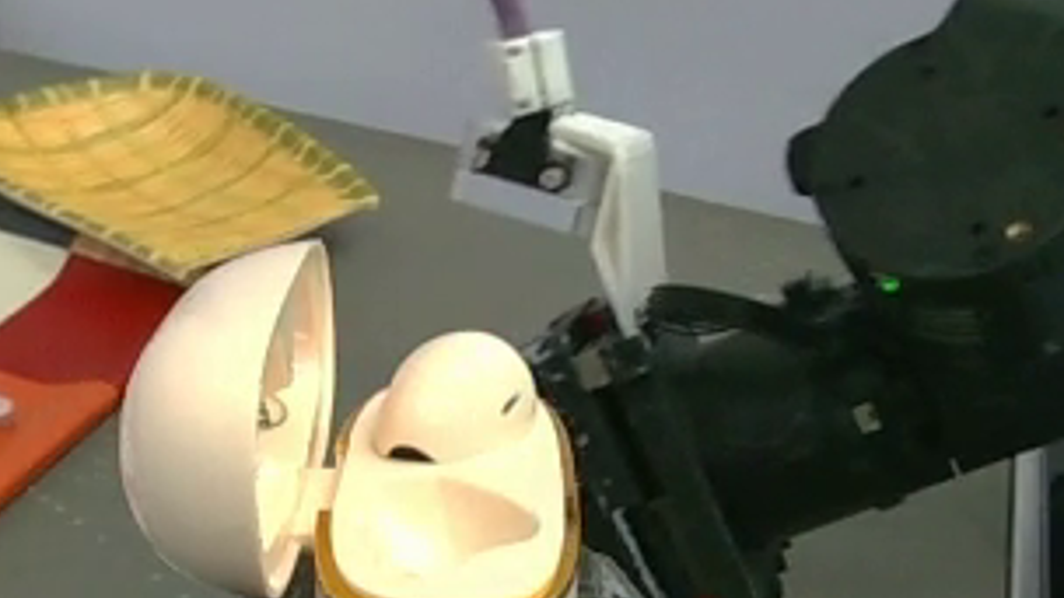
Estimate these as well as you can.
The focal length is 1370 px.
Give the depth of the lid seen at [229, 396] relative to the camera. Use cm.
~11.3 cm
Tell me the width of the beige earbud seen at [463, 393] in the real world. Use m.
~0.015 m
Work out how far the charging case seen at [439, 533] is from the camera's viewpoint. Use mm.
~122 mm
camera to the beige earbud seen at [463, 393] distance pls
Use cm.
~13.3 cm
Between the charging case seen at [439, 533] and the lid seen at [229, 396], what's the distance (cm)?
~2.3 cm
